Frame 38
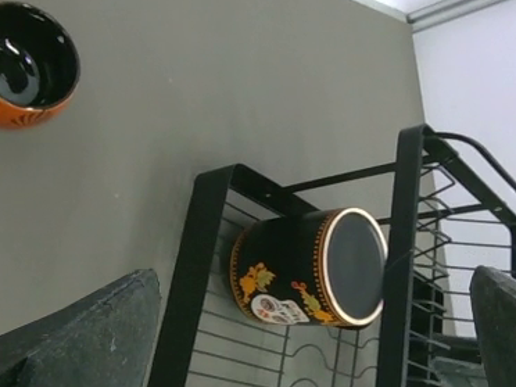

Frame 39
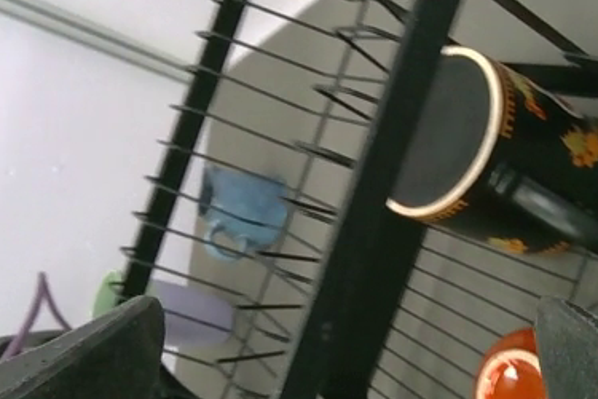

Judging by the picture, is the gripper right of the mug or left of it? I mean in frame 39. left
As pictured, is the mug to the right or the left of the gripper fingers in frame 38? left
